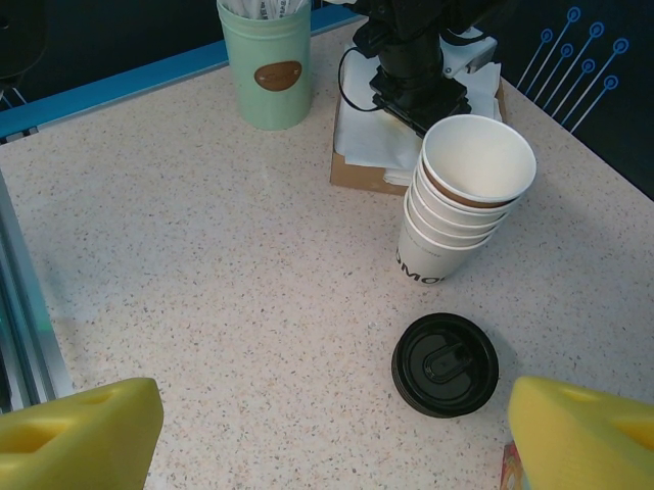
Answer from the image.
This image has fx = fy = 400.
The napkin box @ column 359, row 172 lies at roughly 0.476 meters from the camera.
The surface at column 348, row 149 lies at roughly 0.467 meters from the camera.
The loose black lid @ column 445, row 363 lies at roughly 0.367 meters from the camera.
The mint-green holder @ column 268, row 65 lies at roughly 0.466 meters from the camera.
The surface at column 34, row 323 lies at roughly 0.409 meters from the camera.
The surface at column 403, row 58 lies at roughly 0.369 meters from the camera.
